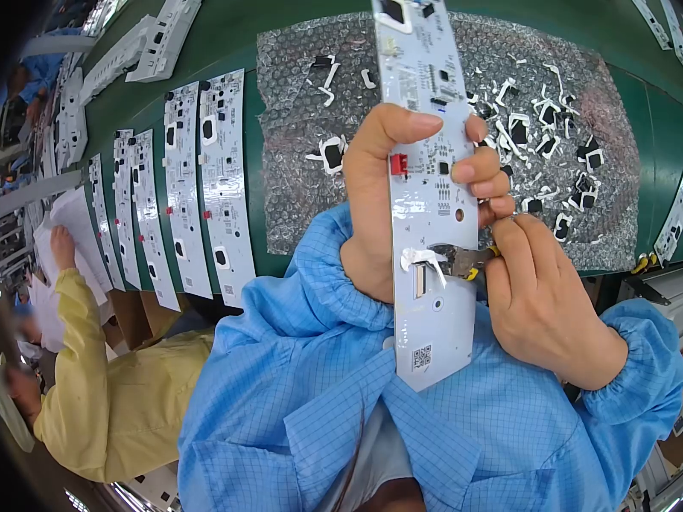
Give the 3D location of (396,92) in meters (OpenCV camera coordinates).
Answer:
(0.029, -0.093, 0.126)

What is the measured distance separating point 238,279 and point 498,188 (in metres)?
0.342

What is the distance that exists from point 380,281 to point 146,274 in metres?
0.497

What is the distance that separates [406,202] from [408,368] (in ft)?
0.338

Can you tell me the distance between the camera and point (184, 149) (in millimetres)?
304

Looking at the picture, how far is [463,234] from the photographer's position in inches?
6.22

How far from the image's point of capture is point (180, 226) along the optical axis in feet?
1.173

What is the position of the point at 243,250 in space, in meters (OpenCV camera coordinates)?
(-0.134, -0.008, 0.341)

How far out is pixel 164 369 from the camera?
54.2cm

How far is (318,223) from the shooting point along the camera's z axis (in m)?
0.180

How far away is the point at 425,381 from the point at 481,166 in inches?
5.84

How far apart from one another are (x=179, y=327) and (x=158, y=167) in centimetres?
75.8

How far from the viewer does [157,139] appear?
12.14 inches

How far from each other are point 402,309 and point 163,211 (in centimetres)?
40.4

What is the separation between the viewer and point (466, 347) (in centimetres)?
17.6

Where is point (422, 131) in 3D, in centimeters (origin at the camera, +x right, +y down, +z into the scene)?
(3.7, -5.8, 10.7)

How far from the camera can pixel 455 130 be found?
0.146 m

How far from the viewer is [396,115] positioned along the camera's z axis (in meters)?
0.109
